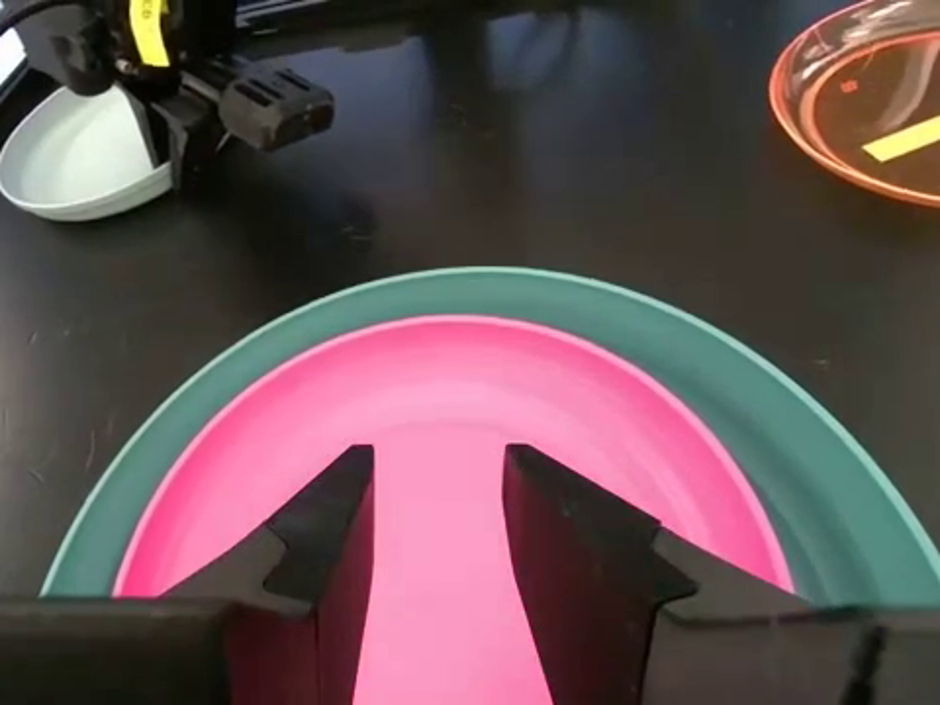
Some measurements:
In this shot, the vertical image direction of the translucent orange dish @ x=884, y=87 with respect to the pink plate @ x=439, y=388 is up.
Looking at the pink plate @ x=439, y=388, you'd find the gripper off to the left in this shot.
Carrying the pink plate @ x=439, y=388 to the translucent orange dish @ x=884, y=87 means a horizontal move to the right in the frame.
